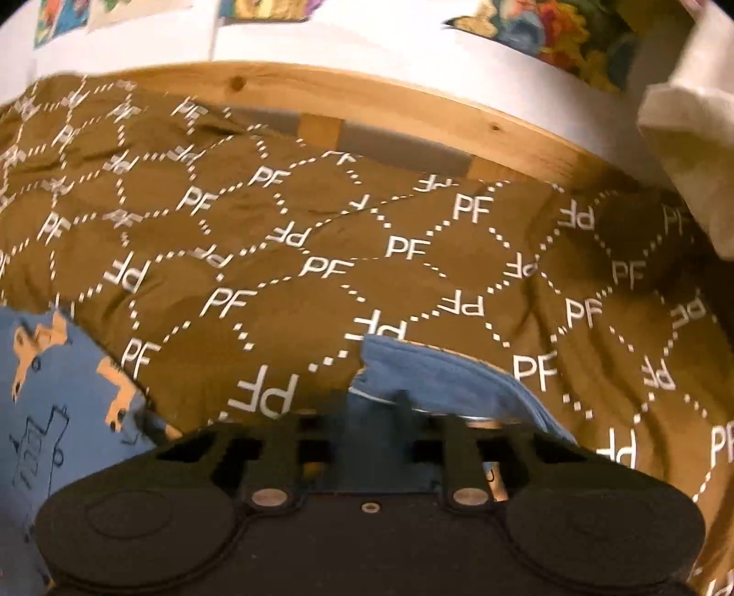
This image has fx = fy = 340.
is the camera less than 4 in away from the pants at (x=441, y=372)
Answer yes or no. No.
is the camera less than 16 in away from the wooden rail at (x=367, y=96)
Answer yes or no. Yes.
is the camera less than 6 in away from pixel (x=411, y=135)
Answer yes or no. No.
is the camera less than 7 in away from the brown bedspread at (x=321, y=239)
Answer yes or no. No.
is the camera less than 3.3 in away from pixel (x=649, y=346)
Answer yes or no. No.
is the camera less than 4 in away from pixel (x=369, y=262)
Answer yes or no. No.
